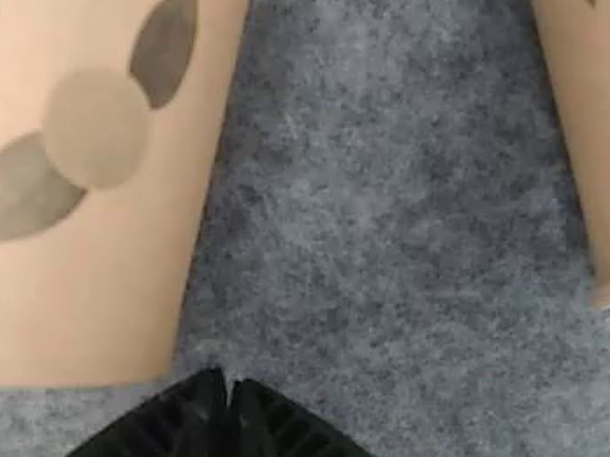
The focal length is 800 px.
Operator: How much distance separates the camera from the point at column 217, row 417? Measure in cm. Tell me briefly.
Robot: Its depth is about 11.8 centimeters.
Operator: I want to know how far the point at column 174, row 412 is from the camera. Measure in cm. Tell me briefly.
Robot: Looks like 11.5 centimeters.
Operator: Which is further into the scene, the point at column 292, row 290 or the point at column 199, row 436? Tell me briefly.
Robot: Probably the point at column 292, row 290.
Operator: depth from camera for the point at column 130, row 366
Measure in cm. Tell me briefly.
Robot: Its depth is about 10.0 centimeters.
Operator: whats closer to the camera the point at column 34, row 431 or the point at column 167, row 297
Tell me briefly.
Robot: The point at column 167, row 297 is nearer the lens.
